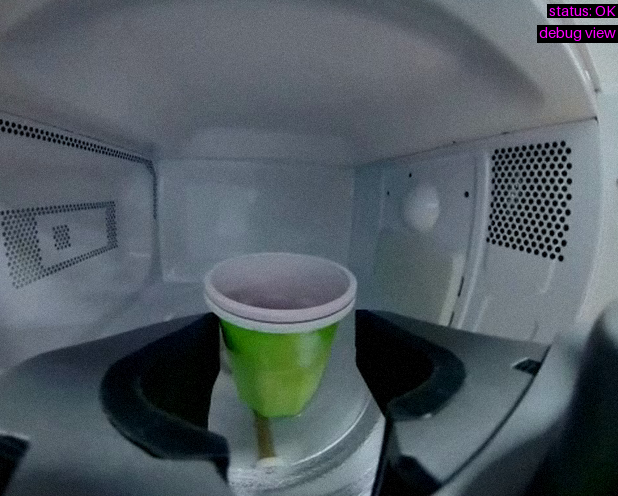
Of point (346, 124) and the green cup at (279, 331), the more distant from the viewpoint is point (346, 124).
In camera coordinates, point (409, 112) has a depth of thirteen centimetres.
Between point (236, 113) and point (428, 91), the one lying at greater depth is point (236, 113).
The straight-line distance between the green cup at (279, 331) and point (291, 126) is eighteen centimetres.
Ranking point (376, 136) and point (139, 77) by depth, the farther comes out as point (376, 136).
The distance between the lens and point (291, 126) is seventeen centimetres.
